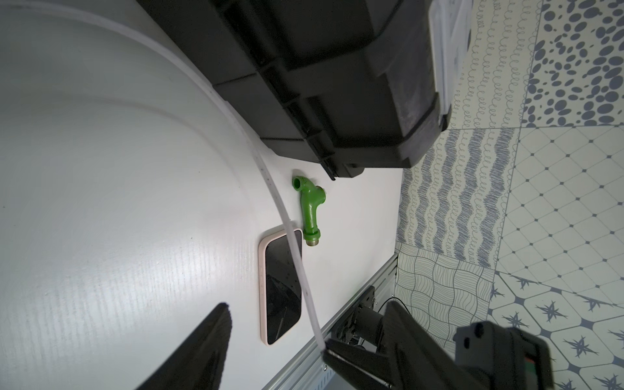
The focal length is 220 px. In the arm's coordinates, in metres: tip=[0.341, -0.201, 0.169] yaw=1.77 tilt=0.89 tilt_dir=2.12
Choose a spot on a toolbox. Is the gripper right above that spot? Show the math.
Toolbox: at (337, 84)
Spot straight below the gripper: (175, 226)
Offset right in the image ~ 0.051 m
Offset up in the image ~ 0.100 m
Image right, in the arm's axes = (cos(yaw), sin(yaw)) = (cos(1.77), sin(1.77)) = (-0.198, 0.980)
Image up, in the arm's axes = (-sin(yaw), cos(yaw)) = (-0.980, -0.198)
Move = offset right * image right + offset up * image up = 0.051 * (-0.198, 0.980) + 0.100 * (-0.980, -0.198) = (-0.108, 0.030) m
New position = tip + move = (0.341, -0.201) + (-0.108, 0.030) = (0.233, -0.171) m
Length of the move = sqrt((-0.108)**2 + 0.030**2) = 0.112 m
Lined up (within 0.02 m)? 0.112 >= 0.02, so no
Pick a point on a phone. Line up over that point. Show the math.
Phone: at (280, 286)
Spot straight below the gripper: (175, 226)
Offset right in the image ~ 0.118 m
Offset up in the image ~ -0.115 m
Image right, in the arm's axes = (cos(yaw), sin(yaw)) = (cos(1.77), sin(1.77)) = (-0.198, 0.980)
Image up, in the arm's axes = (-sin(yaw), cos(yaw)) = (-0.980, -0.198)
Move = offset right * image right + offset up * image up = 0.118 * (-0.198, 0.980) + (-0.115) * (-0.980, -0.198) = (0.089, 0.138) m
New position = tip + move = (0.341, -0.201) + (0.089, 0.138) = (0.430, -0.063) m
Length of the move = sqrt(0.089**2 + 0.138**2) = 0.164 m
Lined up already (within 0.02 m)? 0.164 >= 0.02, so no
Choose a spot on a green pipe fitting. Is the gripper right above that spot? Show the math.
Green pipe fitting: at (310, 205)
Spot straight below the gripper: (175, 226)
Offset right in the image ~ 0.172 m
Offset up in the image ~ -0.014 m, ignoring height (the point only appears above the landing spot because of the viewpoint)
Image right, in the arm's axes = (cos(yaw), sin(yaw)) = (cos(1.77), sin(1.77)) = (-0.198, 0.980)
Image up, in the arm's axes = (-sin(yaw), cos(yaw)) = (-0.980, -0.198)
Move = offset right * image right + offset up * image up = 0.172 * (-0.198, 0.980) + (-0.014) * (-0.980, -0.198) = (-0.020, 0.171) m
New position = tip + move = (0.341, -0.201) + (-0.020, 0.171) = (0.321, -0.030) m
Length of the move = sqrt((-0.020)**2 + 0.171**2) = 0.172 m
Lined up (within 0.02 m)? 0.172 >= 0.02, so no
